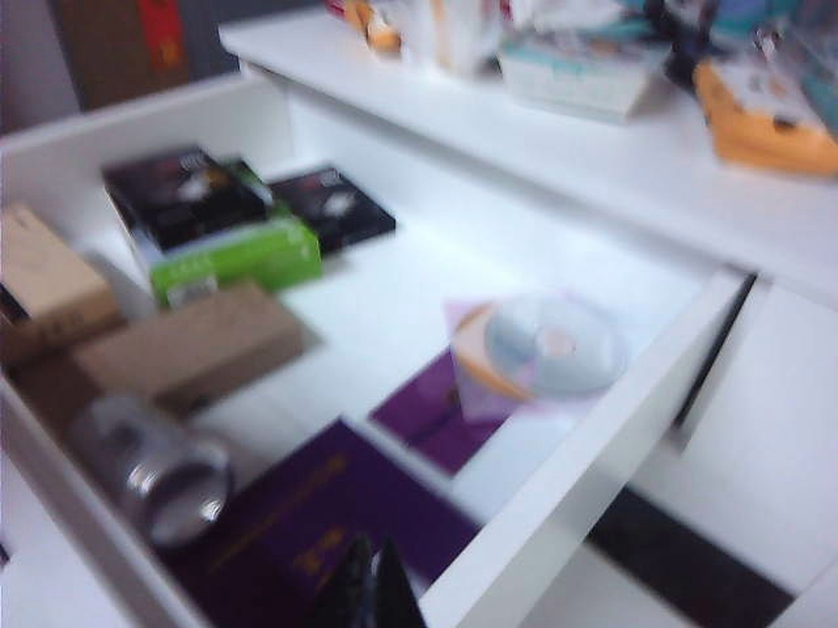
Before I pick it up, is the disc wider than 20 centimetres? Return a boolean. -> false
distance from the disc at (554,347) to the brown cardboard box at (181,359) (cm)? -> around 29.4 centimetres
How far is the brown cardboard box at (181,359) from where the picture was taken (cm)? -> around 43.8 centimetres
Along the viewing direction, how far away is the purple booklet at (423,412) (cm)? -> around 44.6 centimetres
